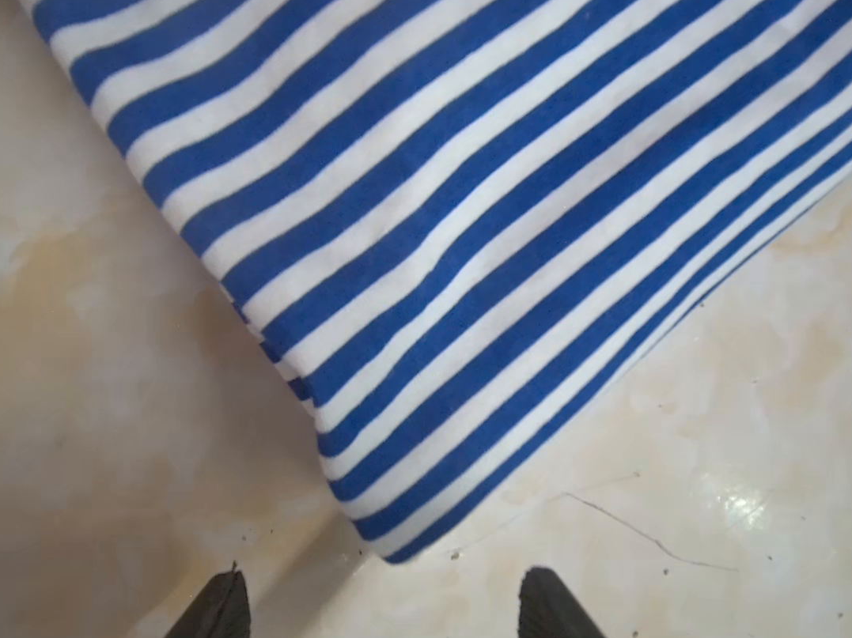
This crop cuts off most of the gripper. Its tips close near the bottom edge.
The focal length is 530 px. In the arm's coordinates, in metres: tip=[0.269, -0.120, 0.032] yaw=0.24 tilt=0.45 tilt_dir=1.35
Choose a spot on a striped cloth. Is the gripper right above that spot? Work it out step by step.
Striped cloth: at (473, 93)
Spot straight below the gripper: (348, 539)
Offset right in the picture ≈ 0.021 m
Offset up in the picture ≈ 0.087 m
Picture right, in the arm's axes = (cos(yaw), sin(yaw)) = (cos(0.24), sin(0.24)) = (0.971, 0.238)
Picture up, in the arm's axes = (-sin(yaw), cos(yaw)) = (-0.238, 0.971)
Move = offset right × picture right + offset up × picture up = 0.021 × (0.971, 0.238) + 0.087 × (-0.238, 0.971) = (0.000, 0.089) m
Goal = tip + move = (0.269, -0.120) + (0.000, 0.089) = (0.269, -0.031) m
Length of the move = √(0.000² + 0.089²) = 0.089 m
Lined up (within 0.02 m)? 0.089 ≥ 0.02, so no
